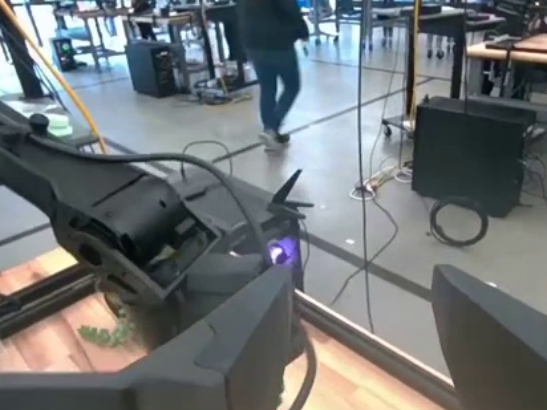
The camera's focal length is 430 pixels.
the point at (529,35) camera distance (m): 2.5
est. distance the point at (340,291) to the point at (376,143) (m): 1.8
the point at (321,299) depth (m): 1.9
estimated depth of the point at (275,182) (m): 3.0
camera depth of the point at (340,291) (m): 1.9
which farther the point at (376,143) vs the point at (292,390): point at (376,143)
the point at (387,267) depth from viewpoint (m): 2.0
